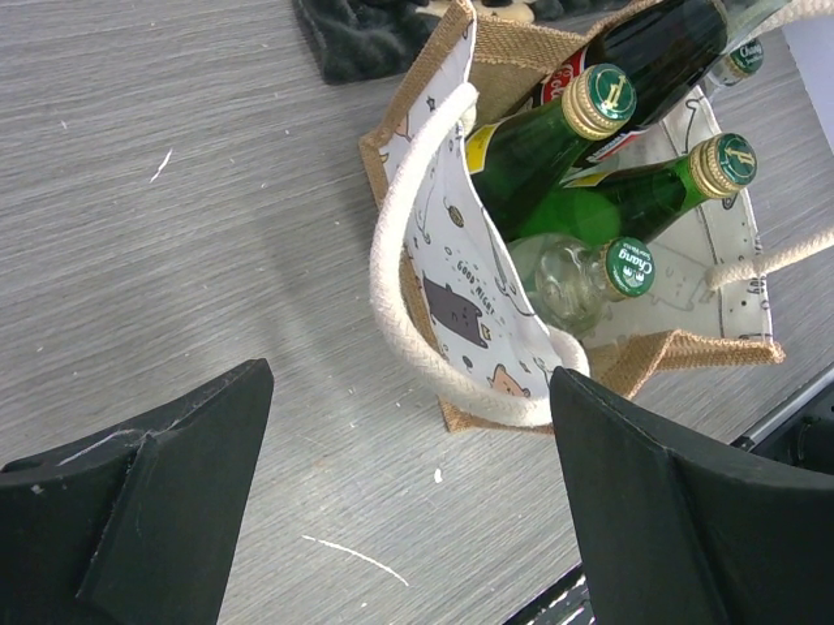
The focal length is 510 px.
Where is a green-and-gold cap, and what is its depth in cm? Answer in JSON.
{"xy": [601, 98], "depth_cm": 20.2}
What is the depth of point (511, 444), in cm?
37.8
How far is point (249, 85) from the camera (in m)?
0.342
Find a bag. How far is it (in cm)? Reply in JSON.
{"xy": [473, 339], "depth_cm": 30.6}
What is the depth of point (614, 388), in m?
0.242
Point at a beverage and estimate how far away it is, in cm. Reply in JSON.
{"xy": [568, 276], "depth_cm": 24.4}
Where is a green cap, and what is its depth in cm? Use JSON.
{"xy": [630, 263], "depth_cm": 22.0}
